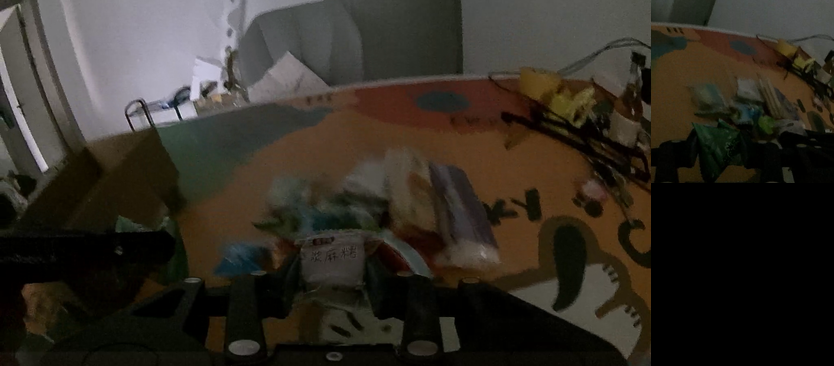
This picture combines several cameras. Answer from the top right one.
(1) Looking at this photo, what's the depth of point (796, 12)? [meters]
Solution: About 1.056 m from the camera.
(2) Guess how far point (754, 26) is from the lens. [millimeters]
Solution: Maybe 1394 mm.
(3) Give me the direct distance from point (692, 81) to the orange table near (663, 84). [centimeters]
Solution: roughly 5.9 cm
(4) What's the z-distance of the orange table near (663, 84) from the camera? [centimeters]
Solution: Roughly 29.6 cm from the viewpoint.
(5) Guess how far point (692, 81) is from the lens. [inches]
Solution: Approximately 13.2 in.
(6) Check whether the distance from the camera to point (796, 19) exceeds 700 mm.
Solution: yes
